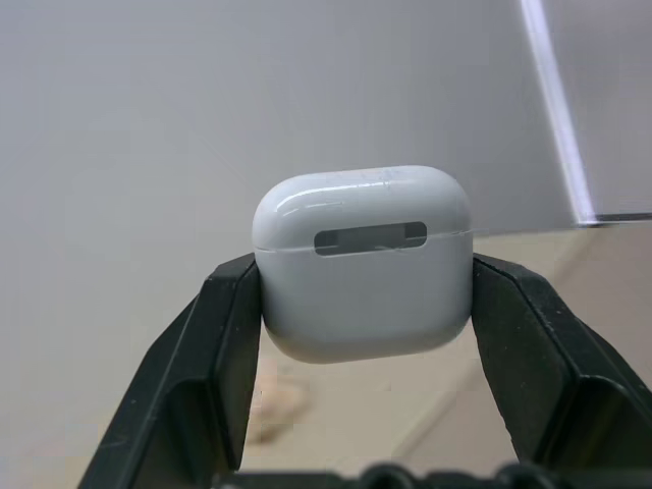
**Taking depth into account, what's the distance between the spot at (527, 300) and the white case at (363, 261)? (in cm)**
About 3.2 cm, straight-line.

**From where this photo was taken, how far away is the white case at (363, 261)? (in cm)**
8.6 cm, roughly.

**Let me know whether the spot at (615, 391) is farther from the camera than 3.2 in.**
Nope

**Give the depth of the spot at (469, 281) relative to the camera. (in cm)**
9.2 cm from the camera.

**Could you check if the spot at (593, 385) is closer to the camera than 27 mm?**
Nope

